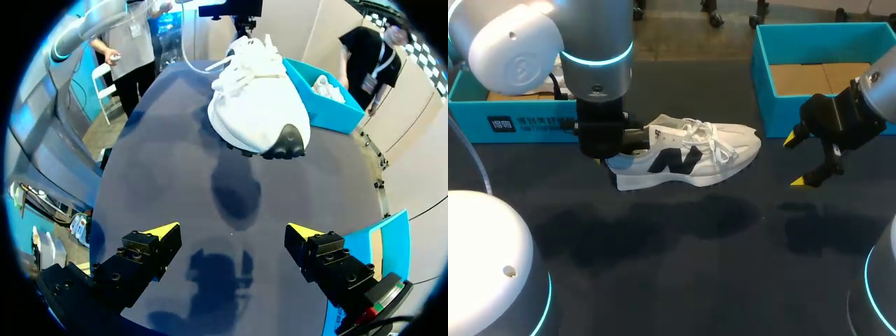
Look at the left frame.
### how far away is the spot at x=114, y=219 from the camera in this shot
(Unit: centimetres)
27.0 cm

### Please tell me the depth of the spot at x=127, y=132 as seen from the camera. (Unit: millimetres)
404 mm

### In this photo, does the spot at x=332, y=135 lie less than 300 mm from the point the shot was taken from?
nope

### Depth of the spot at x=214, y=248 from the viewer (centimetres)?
27.8 cm

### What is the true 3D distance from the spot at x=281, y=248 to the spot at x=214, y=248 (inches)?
5.8 in

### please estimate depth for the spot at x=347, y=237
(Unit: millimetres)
295 mm

